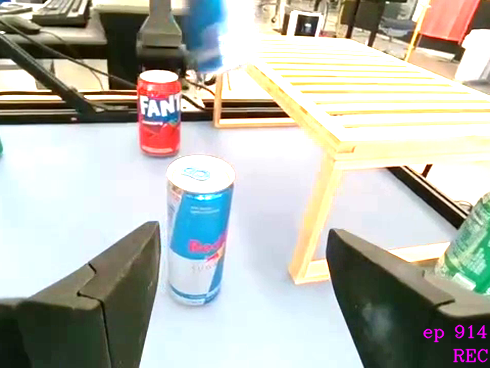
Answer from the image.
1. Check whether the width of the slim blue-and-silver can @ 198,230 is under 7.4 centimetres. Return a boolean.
True
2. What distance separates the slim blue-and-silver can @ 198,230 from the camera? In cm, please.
About 25.7 centimetres
